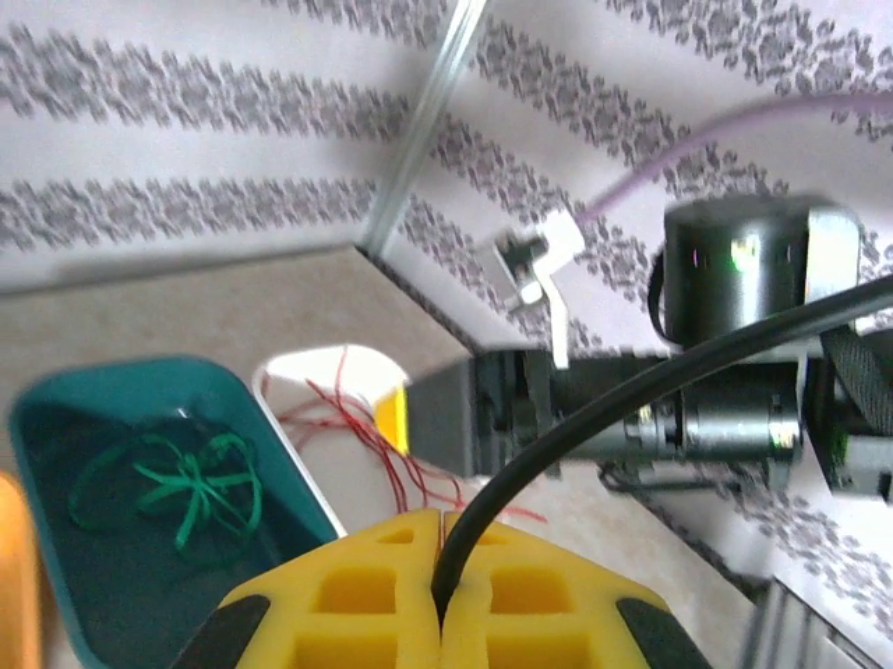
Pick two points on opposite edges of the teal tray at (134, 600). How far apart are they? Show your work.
True size ~ 17.1 cm
Edge pixels: (45, 559), (267, 421)
Size in pixels = sqrt((267 - 45)**2 + (559 - 421)**2) = 261 px
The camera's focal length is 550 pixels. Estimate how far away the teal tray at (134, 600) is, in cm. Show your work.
Distance = focal length * true size / size in pixels = 550 * 17.1 / 261 = 36.0 cm
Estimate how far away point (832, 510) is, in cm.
60.1
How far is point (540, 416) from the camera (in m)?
0.246
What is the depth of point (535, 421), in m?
0.246
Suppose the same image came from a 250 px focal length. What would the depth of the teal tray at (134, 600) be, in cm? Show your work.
Distance = focal length * true size / size in pixels = 250 * 17.1 / 261 = 16.4 cm
